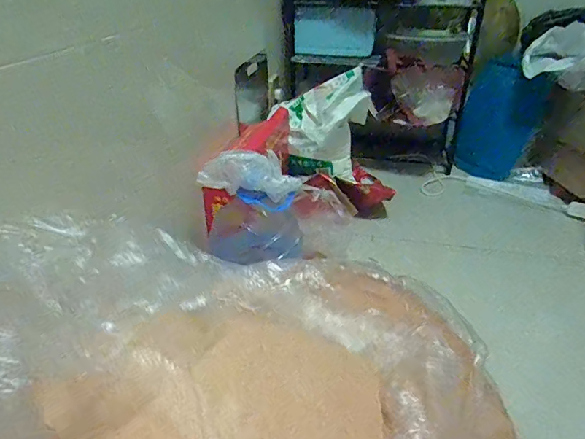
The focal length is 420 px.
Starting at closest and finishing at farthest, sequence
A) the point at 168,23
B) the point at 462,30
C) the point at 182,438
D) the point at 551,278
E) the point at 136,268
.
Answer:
the point at 182,438 → the point at 136,268 → the point at 551,278 → the point at 168,23 → the point at 462,30

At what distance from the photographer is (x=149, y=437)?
35.6 cm

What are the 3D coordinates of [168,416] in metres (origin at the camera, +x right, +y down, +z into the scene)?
(-0.108, 0.171, 0.365)

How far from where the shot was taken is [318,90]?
1.217 m

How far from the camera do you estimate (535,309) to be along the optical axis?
116.1cm

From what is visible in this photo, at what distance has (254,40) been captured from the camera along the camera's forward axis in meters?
1.398

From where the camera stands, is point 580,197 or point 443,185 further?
point 443,185

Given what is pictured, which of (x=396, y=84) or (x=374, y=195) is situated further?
(x=396, y=84)

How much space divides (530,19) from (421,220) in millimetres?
776

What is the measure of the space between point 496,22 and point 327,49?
57.2 cm

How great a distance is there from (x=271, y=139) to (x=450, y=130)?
2.641ft

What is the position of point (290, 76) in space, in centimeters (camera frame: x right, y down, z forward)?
(-0.7, -52.1, 153.5)

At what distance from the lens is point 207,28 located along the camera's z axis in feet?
4.272

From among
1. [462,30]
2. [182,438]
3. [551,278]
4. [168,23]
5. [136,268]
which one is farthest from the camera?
[462,30]

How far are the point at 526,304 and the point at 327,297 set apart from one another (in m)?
0.850

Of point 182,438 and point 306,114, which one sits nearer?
point 182,438

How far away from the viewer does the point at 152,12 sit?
1.241 meters

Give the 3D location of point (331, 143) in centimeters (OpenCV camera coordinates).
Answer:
(11.0, -21.6, 118.7)

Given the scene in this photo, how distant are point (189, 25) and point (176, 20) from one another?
41mm

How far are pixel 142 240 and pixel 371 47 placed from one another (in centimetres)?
131.0

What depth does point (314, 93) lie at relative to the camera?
1215mm

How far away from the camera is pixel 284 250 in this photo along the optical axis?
860 mm

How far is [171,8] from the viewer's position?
4.076 ft
